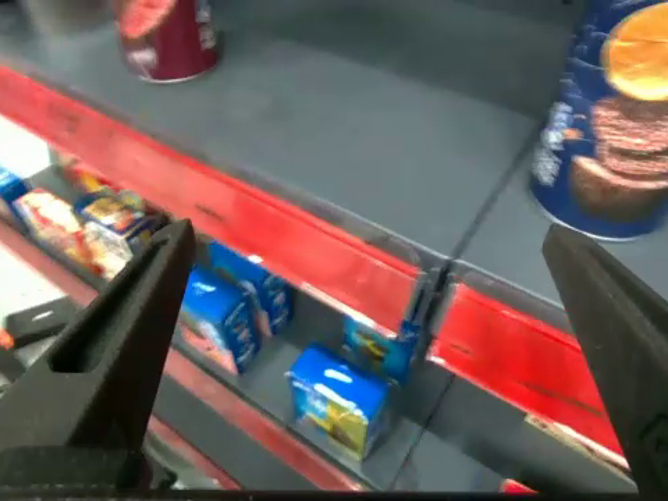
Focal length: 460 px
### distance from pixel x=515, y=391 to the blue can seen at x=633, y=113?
about 0.122 m

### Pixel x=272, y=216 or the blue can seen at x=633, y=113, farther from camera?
pixel x=272, y=216

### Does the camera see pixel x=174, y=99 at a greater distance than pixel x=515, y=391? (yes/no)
yes

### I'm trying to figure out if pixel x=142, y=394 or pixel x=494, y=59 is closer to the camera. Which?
pixel x=142, y=394

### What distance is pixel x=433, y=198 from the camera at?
about 0.235 m

